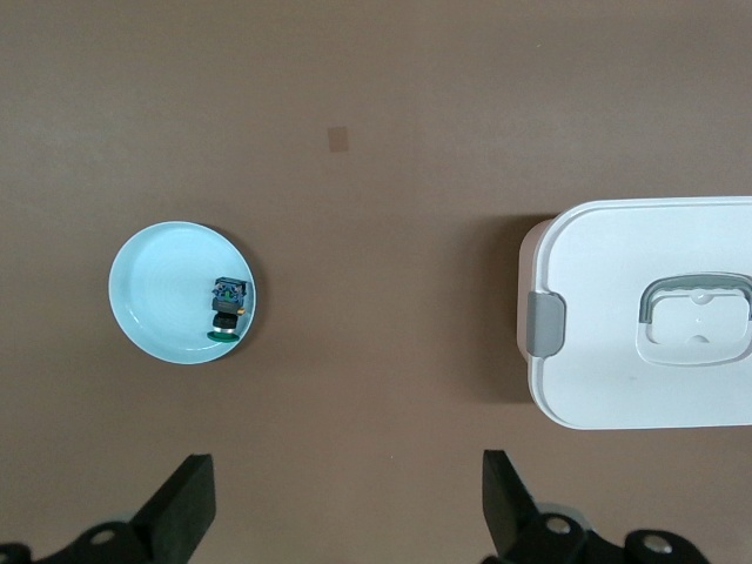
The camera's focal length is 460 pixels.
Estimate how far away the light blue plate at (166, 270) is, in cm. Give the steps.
Real size ≈ 18.4 cm
Edge pixels: (182, 222), (182, 363)
Size in pixels = 363 - 222 = 141 px
Distance from the camera = focal length · real size / size in pixels = 460 · 18.4 / 141 = 60.0 cm
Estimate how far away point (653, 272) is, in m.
0.440
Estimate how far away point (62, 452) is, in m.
0.636
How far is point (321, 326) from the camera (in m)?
0.605
